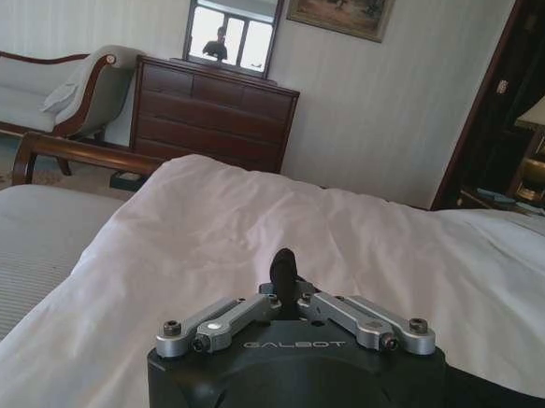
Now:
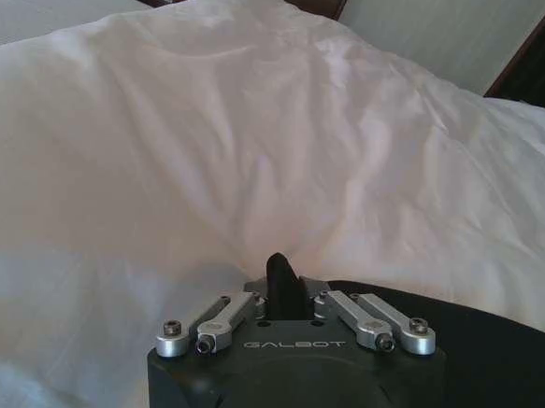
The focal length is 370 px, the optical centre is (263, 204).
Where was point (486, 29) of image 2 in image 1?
[427, 118]
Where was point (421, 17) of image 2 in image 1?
[365, 118]
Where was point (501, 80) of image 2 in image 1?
[455, 160]
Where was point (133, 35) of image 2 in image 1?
out of view
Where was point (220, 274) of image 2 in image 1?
out of view
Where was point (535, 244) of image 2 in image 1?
out of view
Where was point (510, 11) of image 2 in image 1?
[444, 101]
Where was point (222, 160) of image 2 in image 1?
out of view
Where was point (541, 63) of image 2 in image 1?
[486, 140]
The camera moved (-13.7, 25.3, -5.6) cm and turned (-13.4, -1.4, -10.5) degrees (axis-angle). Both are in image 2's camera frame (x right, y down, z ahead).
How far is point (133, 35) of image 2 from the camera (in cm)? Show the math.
Same point in image 1: out of view, so can't triangulate
Depth by eye ≈ 32.3 cm
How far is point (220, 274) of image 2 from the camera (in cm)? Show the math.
Same point in image 1: out of view, so can't triangulate
Depth by eye ≈ 18.3 cm
